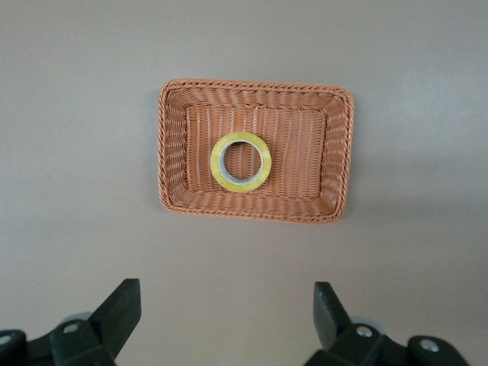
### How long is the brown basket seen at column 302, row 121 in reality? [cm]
34.4cm

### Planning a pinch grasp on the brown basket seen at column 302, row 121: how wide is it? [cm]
24.4cm

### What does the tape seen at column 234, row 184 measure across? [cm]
11.0cm

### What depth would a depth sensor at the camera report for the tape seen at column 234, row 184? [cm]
54.4cm

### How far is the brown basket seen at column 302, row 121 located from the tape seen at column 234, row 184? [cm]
18.0cm

